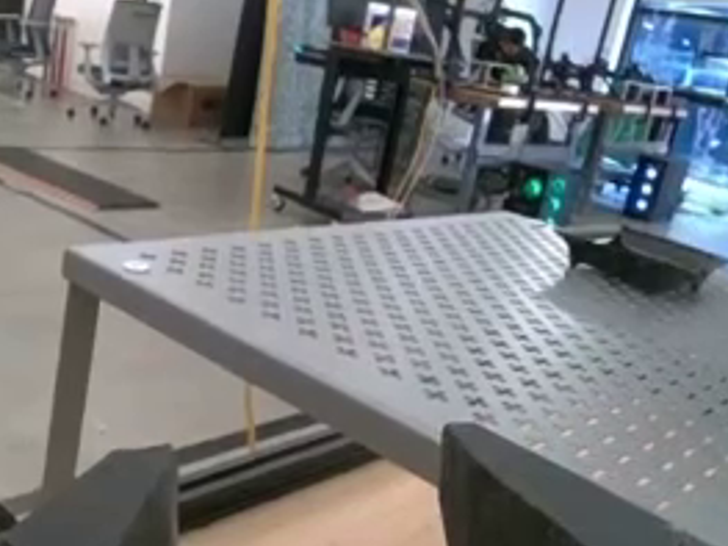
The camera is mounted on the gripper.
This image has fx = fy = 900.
The actual distance between the spot at 687,162 and the spot at 502,51 is close to 1.26 meters.
The vector from the spot at 505,128 to the spot at 671,170 has a length of 0.93 meters.
The estimated depth of the spot at 358,209 from the camera is 4.87 meters.
The distance separating the spot at 358,209 and the spot at 662,203 is roughly 1.73 meters.
